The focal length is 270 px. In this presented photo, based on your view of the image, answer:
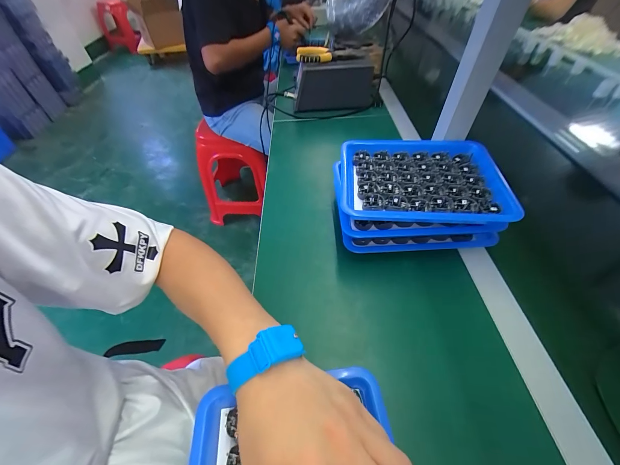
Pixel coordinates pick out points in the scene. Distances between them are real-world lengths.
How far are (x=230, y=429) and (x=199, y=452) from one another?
28mm

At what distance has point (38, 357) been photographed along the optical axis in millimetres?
224

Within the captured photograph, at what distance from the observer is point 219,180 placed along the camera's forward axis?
1758 mm

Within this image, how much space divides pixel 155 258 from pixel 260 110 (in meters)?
0.926

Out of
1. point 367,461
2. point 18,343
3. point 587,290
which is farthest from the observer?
point 587,290

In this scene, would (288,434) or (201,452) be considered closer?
(288,434)

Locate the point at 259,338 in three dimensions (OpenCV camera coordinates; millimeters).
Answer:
(-40, 84, 210)

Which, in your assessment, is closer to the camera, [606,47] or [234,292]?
[234,292]

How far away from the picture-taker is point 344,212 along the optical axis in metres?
0.326

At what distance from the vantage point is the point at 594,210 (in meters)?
1.345

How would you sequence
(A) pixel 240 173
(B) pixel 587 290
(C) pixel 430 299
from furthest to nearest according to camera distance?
(A) pixel 240 173
(B) pixel 587 290
(C) pixel 430 299

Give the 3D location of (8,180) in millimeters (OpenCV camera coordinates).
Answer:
(-238, -41, 209)

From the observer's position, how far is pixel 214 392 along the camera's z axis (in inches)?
9.89

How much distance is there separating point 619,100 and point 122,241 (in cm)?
129.0

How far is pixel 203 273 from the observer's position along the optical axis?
0.291 m

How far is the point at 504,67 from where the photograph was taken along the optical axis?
4.366ft

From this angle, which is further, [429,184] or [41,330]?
[429,184]

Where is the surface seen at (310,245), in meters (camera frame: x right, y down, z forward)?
(0.001, 0.019, 0.411)

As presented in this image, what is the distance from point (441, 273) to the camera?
370 millimetres

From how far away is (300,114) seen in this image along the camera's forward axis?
2.247ft

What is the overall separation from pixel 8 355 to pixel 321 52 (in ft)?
2.377

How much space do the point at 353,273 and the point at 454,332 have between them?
13.9 centimetres
